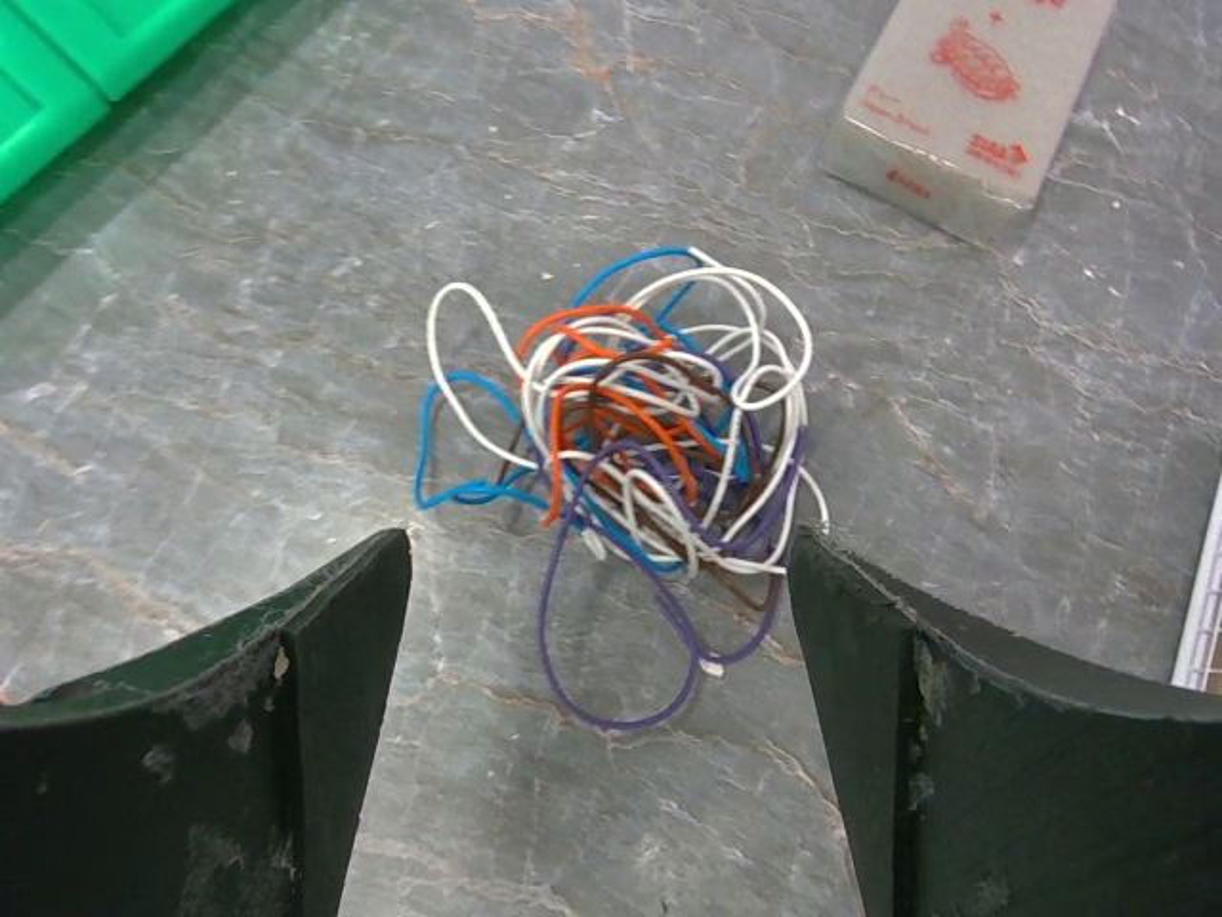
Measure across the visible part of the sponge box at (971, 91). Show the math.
Real span ≈ 6.9 cm
Edges: (871, 51), (1064, 129)
Apparent span = √((1064 − 871)² + (129 − 51)²) = 208 px
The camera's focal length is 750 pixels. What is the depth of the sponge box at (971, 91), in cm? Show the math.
Distance from the camera = focal length × real span / apparent span = 750 × 6.9 / 208 = 24.9 cm
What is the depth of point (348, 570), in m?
0.12
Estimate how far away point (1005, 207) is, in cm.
24.0
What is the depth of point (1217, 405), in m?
0.25
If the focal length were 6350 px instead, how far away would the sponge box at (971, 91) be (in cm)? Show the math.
Distance from the camera = focal length × real span / apparent span = 6350 × 6.9 / 208 = 210.6 cm
